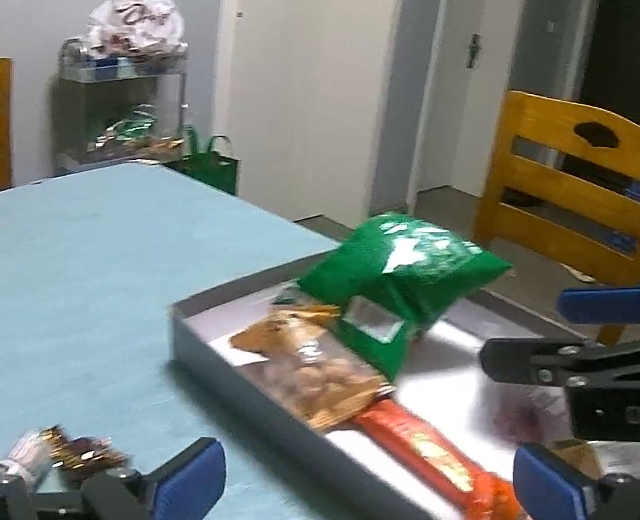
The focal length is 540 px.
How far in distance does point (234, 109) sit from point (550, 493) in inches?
80.95

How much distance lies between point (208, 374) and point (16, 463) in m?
0.120

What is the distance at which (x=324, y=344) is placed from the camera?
0.954 feet

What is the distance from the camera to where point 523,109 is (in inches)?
40.82

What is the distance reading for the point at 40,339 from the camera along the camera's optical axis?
1.079 feet

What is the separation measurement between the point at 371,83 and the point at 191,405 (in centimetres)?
222.7

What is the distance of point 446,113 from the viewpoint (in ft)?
10.311

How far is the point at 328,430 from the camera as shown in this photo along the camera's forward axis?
0.910 ft

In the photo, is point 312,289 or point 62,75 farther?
point 62,75

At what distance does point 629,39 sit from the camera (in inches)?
124.90

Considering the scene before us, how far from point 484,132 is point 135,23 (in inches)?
102.02

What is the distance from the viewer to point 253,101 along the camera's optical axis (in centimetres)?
207.9

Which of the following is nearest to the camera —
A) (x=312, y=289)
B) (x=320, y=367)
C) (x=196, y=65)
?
(x=320, y=367)

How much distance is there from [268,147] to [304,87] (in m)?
0.310

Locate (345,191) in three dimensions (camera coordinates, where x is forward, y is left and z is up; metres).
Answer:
(2.555, -0.119, 0.328)

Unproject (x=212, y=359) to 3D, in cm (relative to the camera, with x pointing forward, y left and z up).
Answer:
(28.2, 5.9, -5.3)

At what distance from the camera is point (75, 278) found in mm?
410

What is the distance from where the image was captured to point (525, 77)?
10.648 ft

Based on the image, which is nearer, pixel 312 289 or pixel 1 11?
pixel 312 289

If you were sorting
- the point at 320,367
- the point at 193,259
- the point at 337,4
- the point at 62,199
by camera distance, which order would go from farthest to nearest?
the point at 337,4, the point at 62,199, the point at 193,259, the point at 320,367

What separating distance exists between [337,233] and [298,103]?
2.104 ft

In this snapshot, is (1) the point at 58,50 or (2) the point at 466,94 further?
(2) the point at 466,94

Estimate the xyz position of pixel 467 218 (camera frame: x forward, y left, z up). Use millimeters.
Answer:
(2937, -829, 243)
